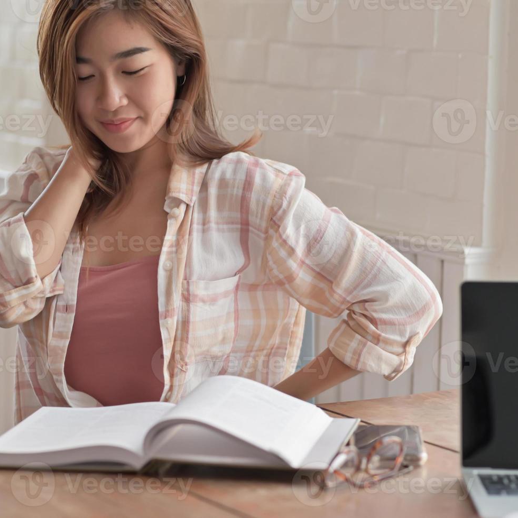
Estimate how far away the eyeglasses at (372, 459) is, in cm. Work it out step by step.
Opposite edges: (316, 481), (405, 446)
Physical size: about 11.6 cm
Size in the image = sqrt((405 - 316)^2 + (481 - 446)^2) = 96 px
Focal length: about 2200 px
Distance from the camera = focal length * physical size / size in the image = 2200 * 11.6 / 96 = 265.8 cm
